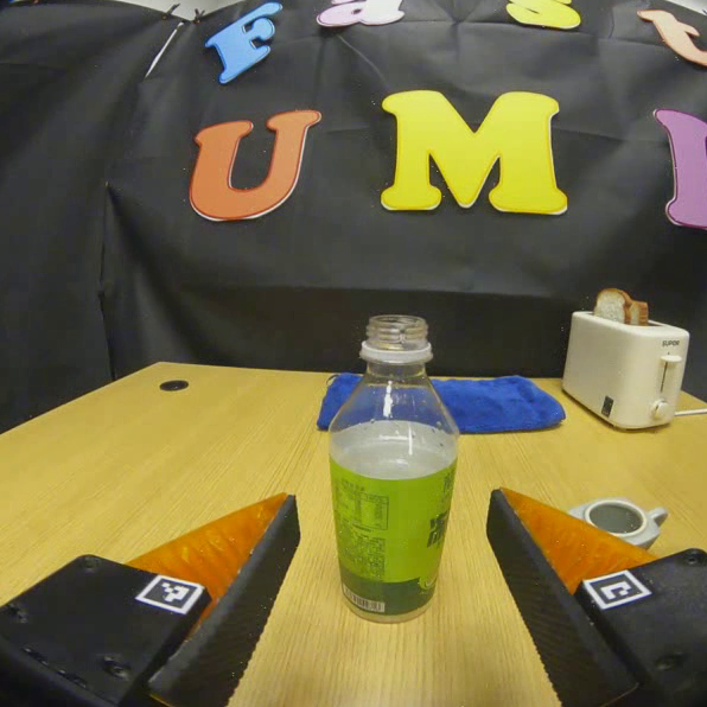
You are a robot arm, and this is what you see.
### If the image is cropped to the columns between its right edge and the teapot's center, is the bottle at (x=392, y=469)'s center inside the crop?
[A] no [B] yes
[A]

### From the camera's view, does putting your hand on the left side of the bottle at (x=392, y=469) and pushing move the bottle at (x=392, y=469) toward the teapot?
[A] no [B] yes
[B]

